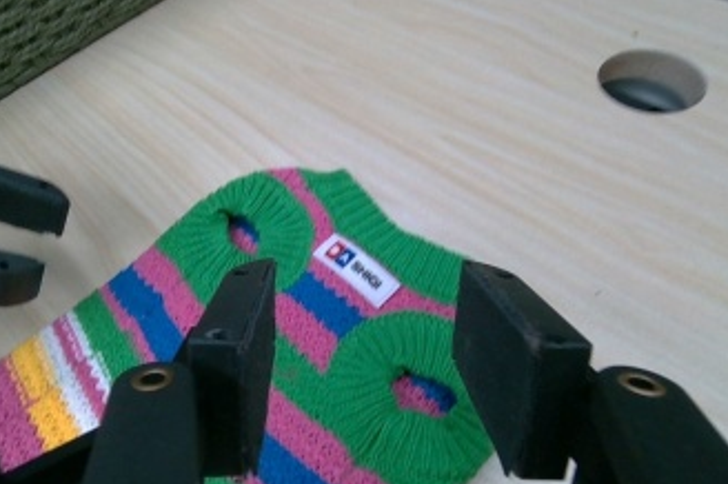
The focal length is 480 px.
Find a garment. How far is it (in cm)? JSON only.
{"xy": [376, 442], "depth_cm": 16.1}
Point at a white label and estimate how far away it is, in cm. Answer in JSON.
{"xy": [338, 251], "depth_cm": 20.1}
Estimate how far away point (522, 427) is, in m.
0.075
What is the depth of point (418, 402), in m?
0.174
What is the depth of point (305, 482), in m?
0.159
